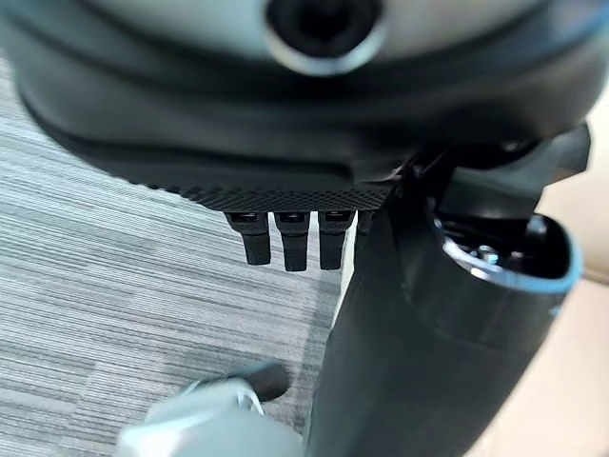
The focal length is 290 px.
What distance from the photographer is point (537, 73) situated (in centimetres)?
4.5

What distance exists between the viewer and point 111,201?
624 mm

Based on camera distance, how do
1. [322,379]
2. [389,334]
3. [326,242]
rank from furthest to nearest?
[326,242]
[322,379]
[389,334]

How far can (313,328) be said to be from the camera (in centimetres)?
62.8

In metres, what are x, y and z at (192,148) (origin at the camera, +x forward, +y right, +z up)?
(0.057, -0.025, 0.018)

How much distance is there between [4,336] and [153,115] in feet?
2.392

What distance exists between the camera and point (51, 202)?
59.8cm

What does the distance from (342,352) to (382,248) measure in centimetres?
3.5

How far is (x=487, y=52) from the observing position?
44 millimetres

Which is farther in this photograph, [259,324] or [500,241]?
[259,324]

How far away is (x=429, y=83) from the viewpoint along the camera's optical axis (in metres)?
0.047

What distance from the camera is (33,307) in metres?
0.533

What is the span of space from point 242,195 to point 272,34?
0.166ft

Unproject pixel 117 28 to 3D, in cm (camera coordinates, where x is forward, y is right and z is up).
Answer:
(4.1, -2.9, 3.0)

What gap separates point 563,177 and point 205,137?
0.074 m

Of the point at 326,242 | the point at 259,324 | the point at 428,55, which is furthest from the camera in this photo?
the point at 259,324

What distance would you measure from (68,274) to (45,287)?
43mm

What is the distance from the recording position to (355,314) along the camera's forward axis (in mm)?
78

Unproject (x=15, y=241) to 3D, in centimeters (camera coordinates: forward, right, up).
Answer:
(56.0, -59.3, -0.4)

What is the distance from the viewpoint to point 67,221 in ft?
1.942

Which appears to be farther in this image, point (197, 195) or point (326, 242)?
point (326, 242)

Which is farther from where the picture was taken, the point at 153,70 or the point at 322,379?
the point at 322,379

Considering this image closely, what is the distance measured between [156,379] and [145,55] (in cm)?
63.2
